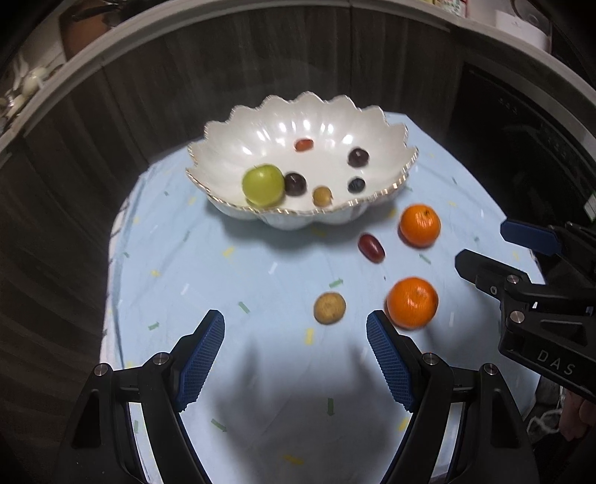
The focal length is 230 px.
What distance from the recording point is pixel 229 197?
25.3 cm

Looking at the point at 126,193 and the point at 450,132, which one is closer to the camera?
the point at 126,193

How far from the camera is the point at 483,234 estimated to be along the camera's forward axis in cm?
21.9

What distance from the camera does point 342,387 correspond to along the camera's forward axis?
0.158m

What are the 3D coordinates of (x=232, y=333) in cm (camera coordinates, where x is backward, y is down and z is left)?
(-18.9, 7.1, 5.5)

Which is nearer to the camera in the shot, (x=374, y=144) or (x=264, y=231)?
(x=264, y=231)

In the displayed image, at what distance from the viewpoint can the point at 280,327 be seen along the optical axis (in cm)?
19.2

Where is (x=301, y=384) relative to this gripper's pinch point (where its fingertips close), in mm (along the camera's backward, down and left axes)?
(-32, 70, -5)

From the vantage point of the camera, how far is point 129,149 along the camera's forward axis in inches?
17.27

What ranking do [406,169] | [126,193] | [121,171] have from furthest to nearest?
[126,193] > [121,171] > [406,169]

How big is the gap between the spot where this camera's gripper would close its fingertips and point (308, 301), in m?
0.075

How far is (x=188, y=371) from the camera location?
0.069m

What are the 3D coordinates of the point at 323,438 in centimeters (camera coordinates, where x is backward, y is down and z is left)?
(-13.5, 14.5, -2.3)

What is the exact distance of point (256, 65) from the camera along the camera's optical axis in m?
0.388

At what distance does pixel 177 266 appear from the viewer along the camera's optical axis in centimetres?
23.2

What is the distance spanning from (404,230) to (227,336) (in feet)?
0.665

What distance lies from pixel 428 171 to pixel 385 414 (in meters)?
0.321

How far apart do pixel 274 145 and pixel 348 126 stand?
123mm

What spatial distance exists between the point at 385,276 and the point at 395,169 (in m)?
0.132

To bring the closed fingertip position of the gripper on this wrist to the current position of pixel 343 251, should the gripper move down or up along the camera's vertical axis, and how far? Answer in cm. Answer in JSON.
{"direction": "up", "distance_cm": 3.6}

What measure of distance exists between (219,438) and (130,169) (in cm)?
65.4

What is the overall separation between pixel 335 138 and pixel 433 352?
12.74 inches

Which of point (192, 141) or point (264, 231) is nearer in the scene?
point (264, 231)

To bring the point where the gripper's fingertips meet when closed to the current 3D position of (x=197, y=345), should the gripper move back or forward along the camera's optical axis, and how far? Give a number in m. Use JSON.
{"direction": "back", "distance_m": 0.050}

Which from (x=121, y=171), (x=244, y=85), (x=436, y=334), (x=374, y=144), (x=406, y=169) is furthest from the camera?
(x=121, y=171)

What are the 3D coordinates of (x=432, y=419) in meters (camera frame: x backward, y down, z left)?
(-0.044, 0.049, -0.040)

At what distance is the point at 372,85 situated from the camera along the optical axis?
48.3cm
